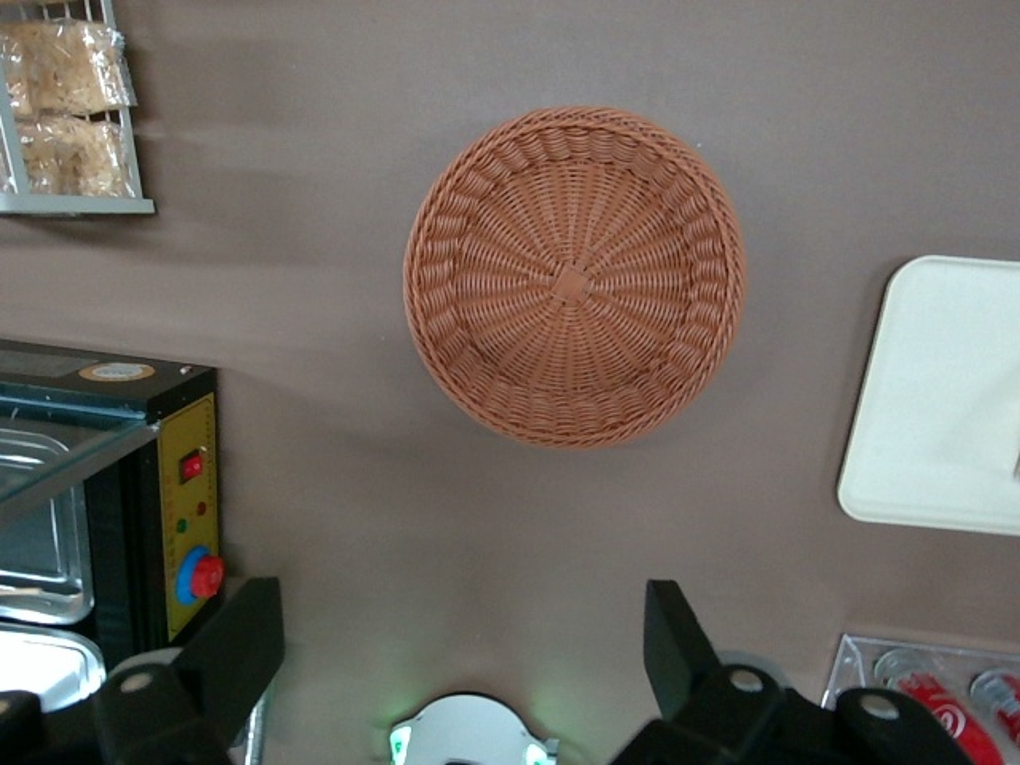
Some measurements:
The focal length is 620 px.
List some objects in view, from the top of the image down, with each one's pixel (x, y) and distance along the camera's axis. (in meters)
- packaged bread: [58, 66]; 0.525 m
- packaged bread: [62, 155]; 0.541 m
- round wicker basket: [574, 278]; 0.572 m
- white plastic tray: [934, 440]; 0.607 m
- black toaster oven: [110, 513]; 0.526 m
- silver metal tray: [45, 560]; 0.554 m
- silver metal tray: [62, 668]; 0.566 m
- red soda can: [907, 671]; 0.667 m

